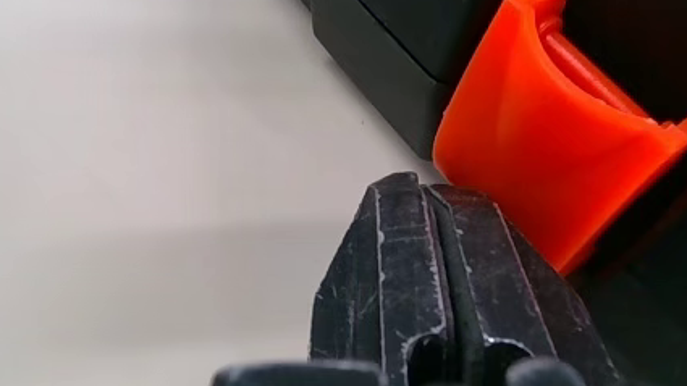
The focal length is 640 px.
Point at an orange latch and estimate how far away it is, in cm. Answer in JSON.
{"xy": [540, 133], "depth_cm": 7.7}
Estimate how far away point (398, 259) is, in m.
0.070
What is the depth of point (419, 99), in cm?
10.4
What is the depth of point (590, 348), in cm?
6.1
